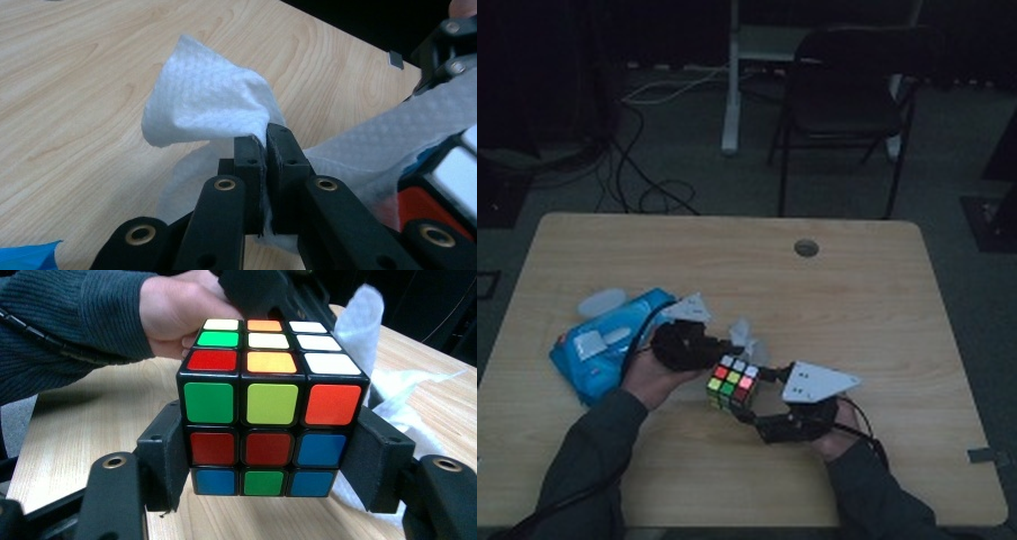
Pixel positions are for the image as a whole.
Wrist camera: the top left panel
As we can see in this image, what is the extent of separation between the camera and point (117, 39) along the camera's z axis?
0.26m

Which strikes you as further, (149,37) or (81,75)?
(149,37)

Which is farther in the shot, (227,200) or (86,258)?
(86,258)

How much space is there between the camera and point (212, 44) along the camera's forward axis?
29.5cm

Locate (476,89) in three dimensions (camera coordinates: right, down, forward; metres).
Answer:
(0.086, -0.017, 0.091)

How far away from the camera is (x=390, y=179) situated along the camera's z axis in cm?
9.0

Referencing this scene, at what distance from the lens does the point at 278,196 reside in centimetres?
7.8

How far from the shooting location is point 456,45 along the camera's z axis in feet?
0.36

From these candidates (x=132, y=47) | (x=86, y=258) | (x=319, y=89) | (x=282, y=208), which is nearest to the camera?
(x=282, y=208)

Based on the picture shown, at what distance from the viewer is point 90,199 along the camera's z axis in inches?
6.23

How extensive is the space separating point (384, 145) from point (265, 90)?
0.06 meters

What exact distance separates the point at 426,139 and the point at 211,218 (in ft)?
0.30

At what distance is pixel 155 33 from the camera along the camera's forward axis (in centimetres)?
28.2

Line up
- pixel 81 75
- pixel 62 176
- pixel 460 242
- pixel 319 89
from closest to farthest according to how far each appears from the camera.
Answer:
pixel 460 242 → pixel 62 176 → pixel 81 75 → pixel 319 89

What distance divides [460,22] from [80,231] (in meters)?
0.22

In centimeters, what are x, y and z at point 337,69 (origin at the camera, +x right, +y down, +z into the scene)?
(13.1, -8.7, 33.3)

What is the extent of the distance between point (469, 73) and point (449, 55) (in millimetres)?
21

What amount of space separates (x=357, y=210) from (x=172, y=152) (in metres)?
0.15

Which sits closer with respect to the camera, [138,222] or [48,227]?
[138,222]

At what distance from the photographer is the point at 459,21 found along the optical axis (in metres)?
0.11

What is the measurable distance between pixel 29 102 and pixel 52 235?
0.359 ft

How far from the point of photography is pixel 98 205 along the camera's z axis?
0.516 feet

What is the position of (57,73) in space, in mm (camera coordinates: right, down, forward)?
(-156, -53, 212)
